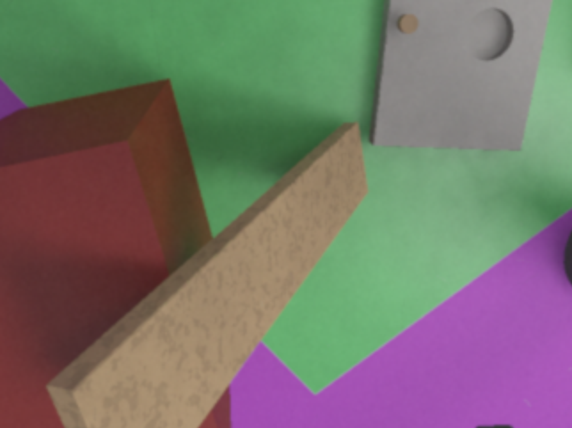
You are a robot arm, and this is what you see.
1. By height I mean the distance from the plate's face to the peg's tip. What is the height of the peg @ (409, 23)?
About 0.007 m.
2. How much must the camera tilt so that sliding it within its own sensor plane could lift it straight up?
About 68 degrees.
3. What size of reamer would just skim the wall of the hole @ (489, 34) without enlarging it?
About 0.030 m.
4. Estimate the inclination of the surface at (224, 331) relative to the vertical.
About 32 degrees.
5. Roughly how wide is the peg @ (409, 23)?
About 0.010 m.
